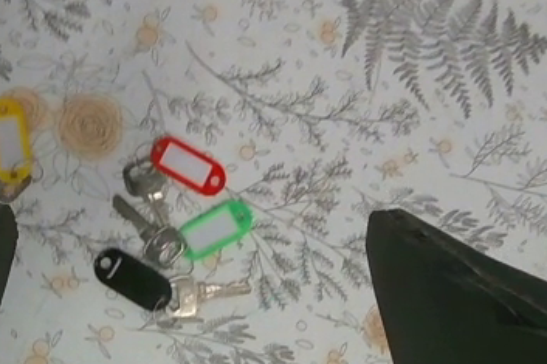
If this photo were rotated a quarter turn counterclockwise, would the separate yellow-tagged key near (5,123) end up below or above the black tag near (118,270)?
=> below
Sorting by position in the frame with the lowest in the image listed first, which of the black tag near (118,270) or the separate yellow-tagged key near (5,123) comes first?
=> the black tag
Suppose the image is mirrored top-to-bottom; is the black tag near (118,270) then positioned lower in it than the red tag near (185,163)?
=> no
To grab the separate yellow-tagged key near (5,123), should the gripper head right or left in the camera's view?
=> left
If the black tag near (118,270) swapped spots with whatever lies at the centre of the frame, would the black tag near (118,270) head right or left?
=> right
